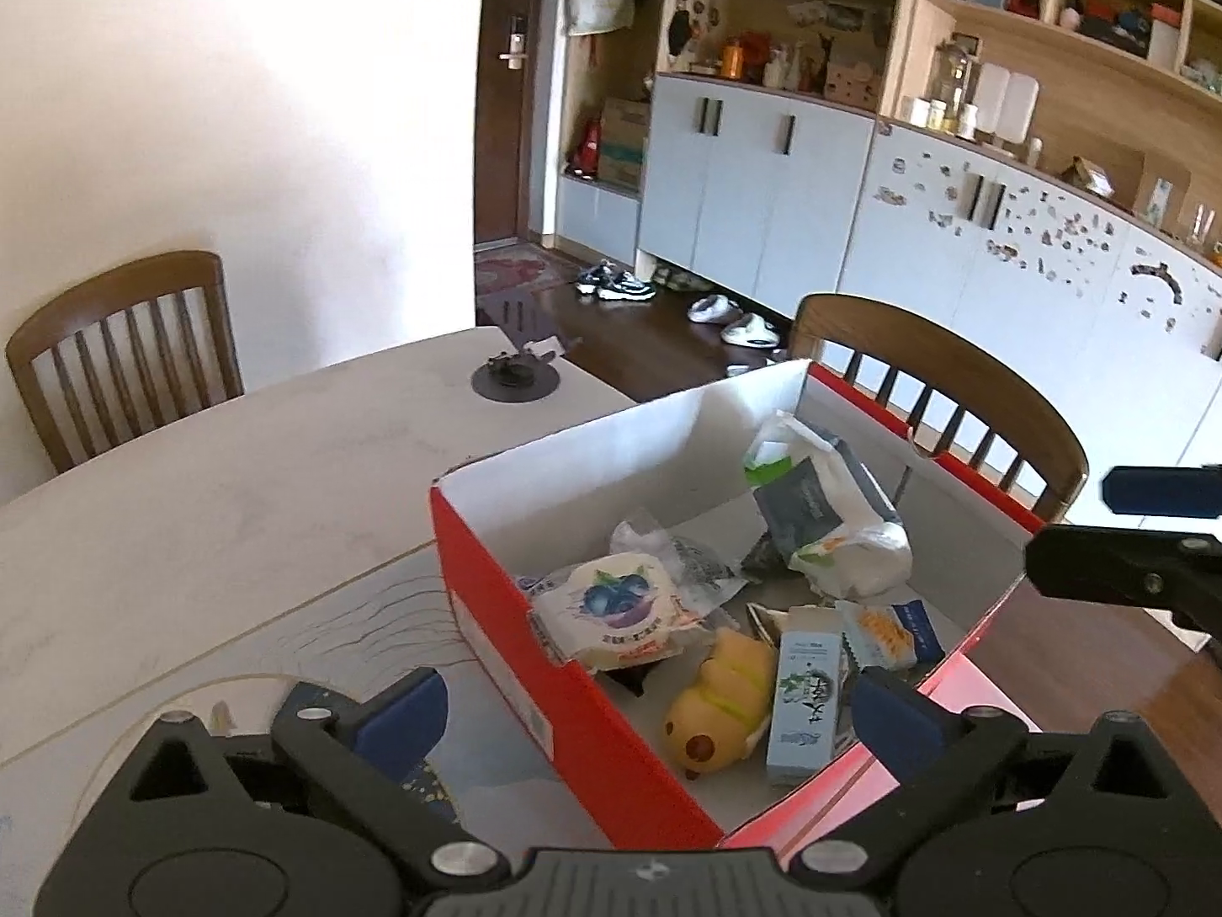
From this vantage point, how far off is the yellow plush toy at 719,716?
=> 285 mm.
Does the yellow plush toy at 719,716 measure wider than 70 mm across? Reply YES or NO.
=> NO.
